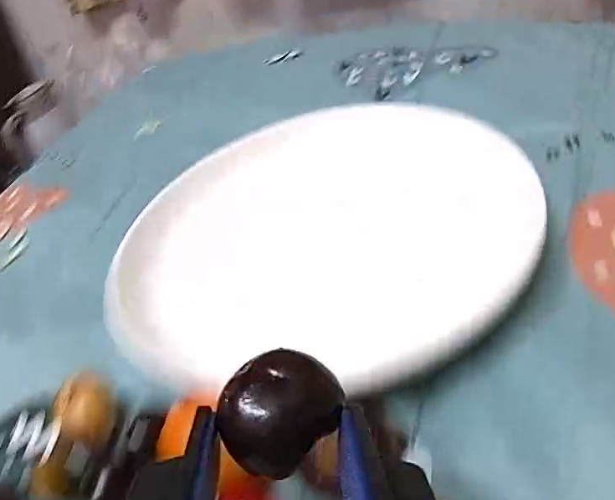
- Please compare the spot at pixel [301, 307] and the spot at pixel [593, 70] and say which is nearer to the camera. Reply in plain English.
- The spot at pixel [301, 307], by the look of it.
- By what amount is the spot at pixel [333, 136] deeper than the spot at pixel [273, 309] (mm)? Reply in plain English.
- About 99 millimetres further away.
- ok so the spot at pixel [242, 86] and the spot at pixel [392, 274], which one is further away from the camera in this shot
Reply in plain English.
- The spot at pixel [242, 86], it's more distant.
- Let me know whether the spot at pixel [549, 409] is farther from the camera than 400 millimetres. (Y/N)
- N
